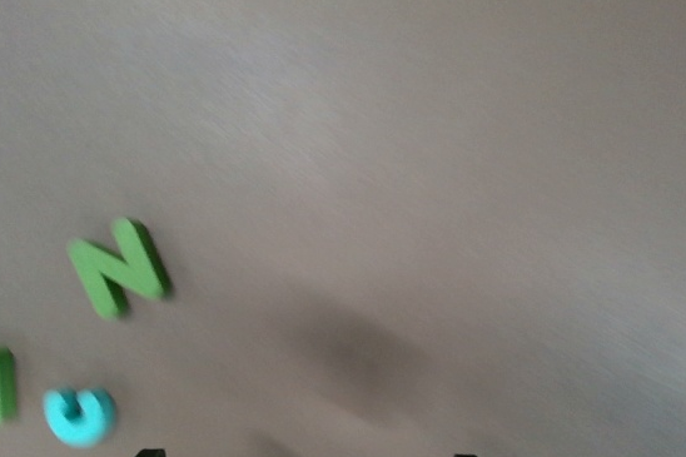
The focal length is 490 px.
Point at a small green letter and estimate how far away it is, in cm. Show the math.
Pixel: (104, 272)
Edge pixels: (84, 285), (156, 250)
Size in the image = sqrt((156 - 84)**2 + (285 - 250)**2) = 80 px
Actual size ~ 3.2 cm
Distance from the camera = focal length * actual size / size in the image = 490 * 3.2 / 80 = 19.6 cm
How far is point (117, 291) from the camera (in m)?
0.19
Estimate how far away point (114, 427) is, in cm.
20.3
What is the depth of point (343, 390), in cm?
19.1
